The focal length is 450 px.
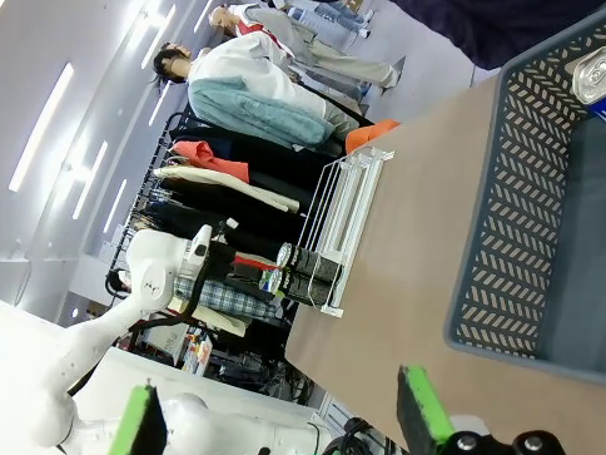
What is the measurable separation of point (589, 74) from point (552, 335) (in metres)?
0.258

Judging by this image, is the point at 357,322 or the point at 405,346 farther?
the point at 357,322

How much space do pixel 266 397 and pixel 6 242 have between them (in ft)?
8.337

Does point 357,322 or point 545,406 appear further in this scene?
point 357,322

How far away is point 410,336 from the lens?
26.16 inches

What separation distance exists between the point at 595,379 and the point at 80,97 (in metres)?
4.233

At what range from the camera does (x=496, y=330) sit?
416 millimetres

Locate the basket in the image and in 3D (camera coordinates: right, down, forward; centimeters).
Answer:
[516, 231], at (22.0, 0.4, 43.2)

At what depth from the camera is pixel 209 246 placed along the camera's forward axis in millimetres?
963

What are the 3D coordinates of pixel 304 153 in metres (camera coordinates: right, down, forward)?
(0.011, -0.388, 2.362)

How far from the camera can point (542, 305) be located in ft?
1.434

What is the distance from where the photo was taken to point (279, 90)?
2261 mm

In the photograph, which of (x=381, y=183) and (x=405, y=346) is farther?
(x=381, y=183)

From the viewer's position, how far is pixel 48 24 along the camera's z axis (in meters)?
2.698

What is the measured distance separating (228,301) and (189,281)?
86.6 centimetres

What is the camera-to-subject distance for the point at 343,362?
2.727ft

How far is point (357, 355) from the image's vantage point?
791mm

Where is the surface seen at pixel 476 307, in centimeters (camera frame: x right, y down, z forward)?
(16.6, 7.6, 40.9)
